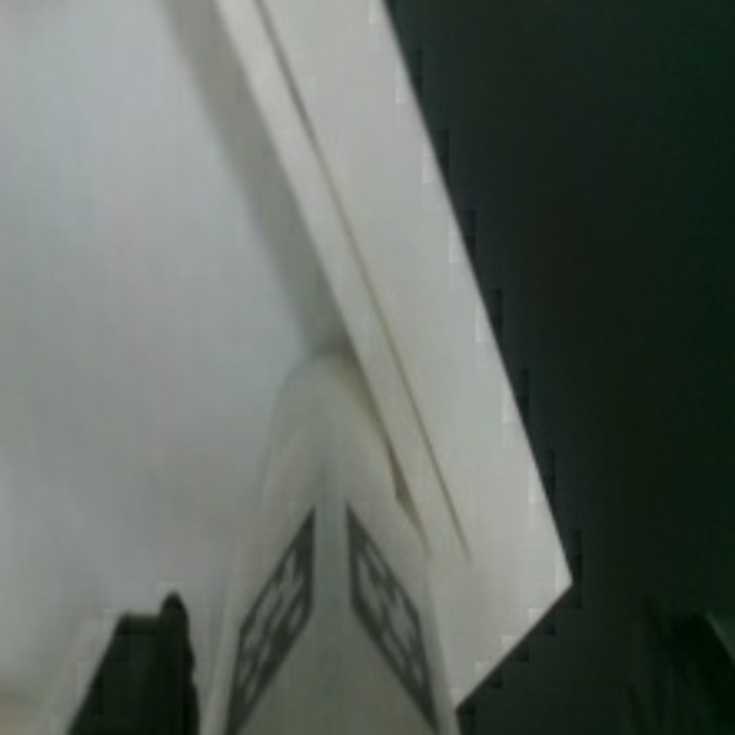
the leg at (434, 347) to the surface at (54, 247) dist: 10 cm.
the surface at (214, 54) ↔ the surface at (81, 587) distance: 9 cm.
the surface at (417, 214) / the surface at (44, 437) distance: 11 cm.
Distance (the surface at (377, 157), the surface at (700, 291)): 11 cm.
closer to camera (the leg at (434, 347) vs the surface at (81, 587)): The leg at (434, 347).
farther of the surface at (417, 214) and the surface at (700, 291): The surface at (700, 291).
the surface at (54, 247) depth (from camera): 13 cm.
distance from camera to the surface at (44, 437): 14 cm.
